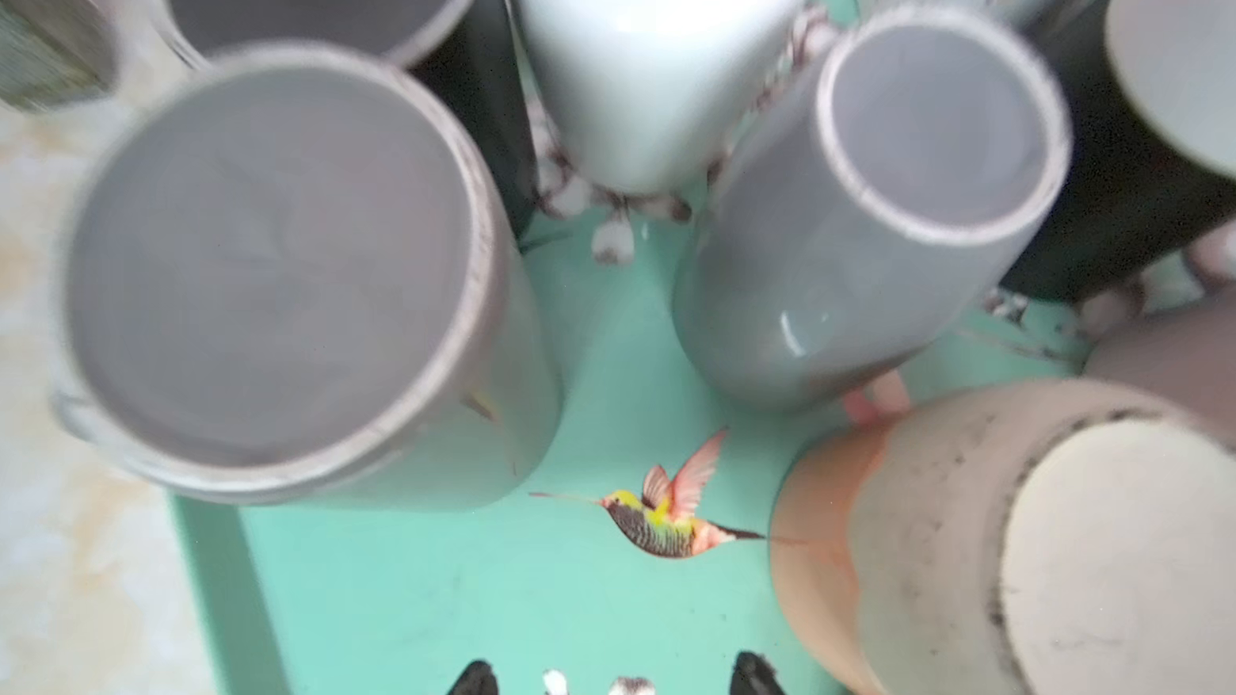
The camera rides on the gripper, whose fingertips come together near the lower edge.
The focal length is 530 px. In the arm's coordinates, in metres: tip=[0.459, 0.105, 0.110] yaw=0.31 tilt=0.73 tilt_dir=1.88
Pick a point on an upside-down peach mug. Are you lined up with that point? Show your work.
Upside-down peach mug: pixel (1089, 613)
Going straight down, the gripper lands at: (604, 611)
Error right in the picture ≈ 0.089 m
Error up in the picture ≈ 0.009 m
Picture right, in the arm's axes = (cos(yaw), sin(yaw)) = (cos(0.31), sin(0.31)) = (0.952, 0.305)
Picture up, in the arm's axes = (-sin(yaw), cos(yaw)) = (-0.305, 0.952)
Move = error right · picture right + error up · picture up = 0.089 · (0.952, 0.305) + 0.009 · (-0.305, 0.952) = (0.082, 0.036) m
Target = tip + move = (0.459, 0.105) + (0.082, 0.036) = (0.541, 0.141) m
Length of the move = √(0.082² + 0.036²) = 0.090 m
Lined up (within 0.02 m)? 0.090 ≥ 0.02, so no
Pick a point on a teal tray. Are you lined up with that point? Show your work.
Teal tray: pixel (380, 588)
Going straight down, the gripper lands at: (604, 611)
Error right in the picture ≈ -0.078 m
Error up in the picture ≈ 0.007 m
Picture right, in the arm's axes = (cos(yaw), sin(yaw)) = (cos(0.31), sin(0.31)) = (0.952, 0.305)
Picture up, in the arm's axes = (-sin(yaw), cos(yaw)) = (-0.305, 0.952)
Move = error right · picture right + error up · picture up = -0.078 · (0.952, 0.305) + 0.007 · (-0.305, 0.952) = (-0.076, -0.017) m
Target = tip + move = (0.459, 0.105) + (-0.076, -0.017) = (0.383, 0.088) m
Length of the move = √((-0.076)² + (-0.017)²) = 0.078 m
Lined up (within 0.02 m)? 0.078 ≥ 0.02, so no
